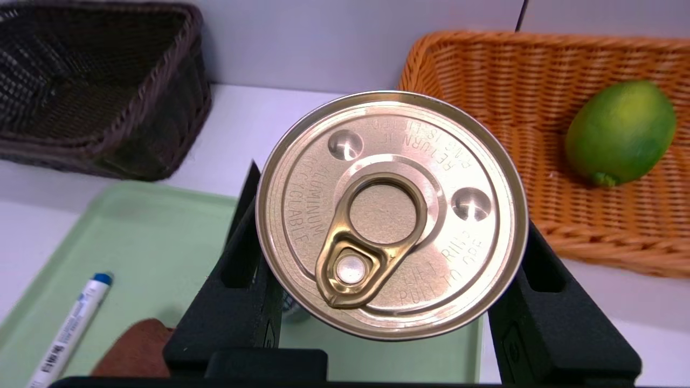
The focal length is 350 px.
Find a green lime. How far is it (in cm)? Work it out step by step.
Pixel: (620, 132)
Edge pixels: (588, 101), (654, 166)
Apparent size = sqrt((654 - 588)**2 + (166 - 101)**2) = 93 px
Physical size ~ 6.6 cm
Distance from the camera = focal length * physical size / apparent size = 350 * 6.6 / 93 = 24.8 cm
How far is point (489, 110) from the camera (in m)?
0.343
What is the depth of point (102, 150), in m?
0.271
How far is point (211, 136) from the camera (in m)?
0.405
